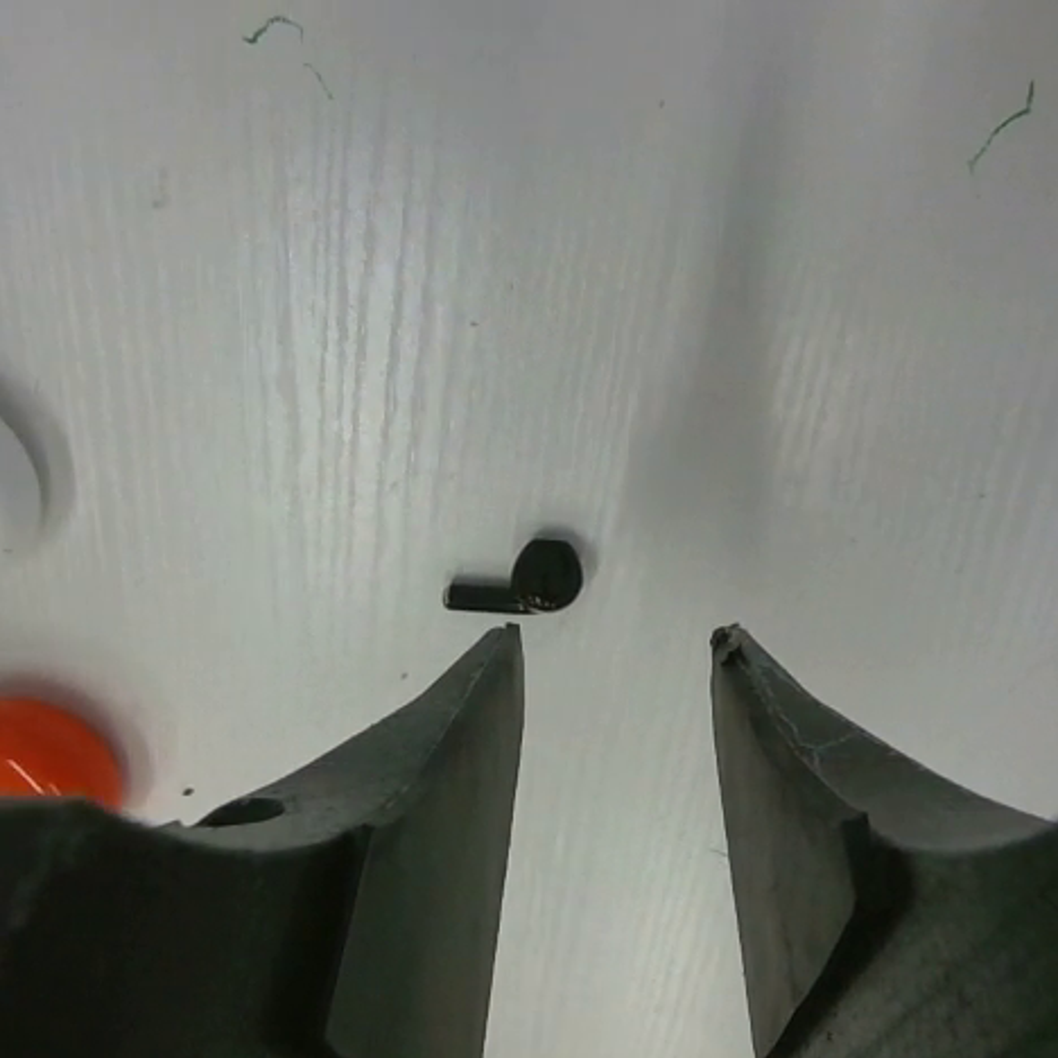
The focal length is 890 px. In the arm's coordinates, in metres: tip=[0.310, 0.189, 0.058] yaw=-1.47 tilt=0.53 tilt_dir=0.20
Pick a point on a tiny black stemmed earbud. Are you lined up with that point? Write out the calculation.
Tiny black stemmed earbud: pixel (545, 582)
Spot straight below the gripper: (632, 539)
Gap right in the image ≈ -0.019 m
Gap up in the image ≈ -0.008 m
Image right, in the arm's axes = (cos(yaw), sin(yaw)) = (cos(-1.47), sin(-1.47)) = (0.101, -0.995)
Image up, in the arm's axes = (-sin(yaw), cos(yaw)) = (0.995, 0.101)
Move = gap right · image right + gap up · image up = -0.019 · (0.101, -0.995) + (-0.008) · (0.995, 0.101) = (-0.010, 0.018) m
New position = tip + move = (0.310, 0.189) + (-0.010, 0.018) = (0.300, 0.207) m
Length of the move = √((-0.010)² + 0.018²) = 0.021 m
Lined up (within 0.02 m)? 0.021 ≥ 0.02, so no
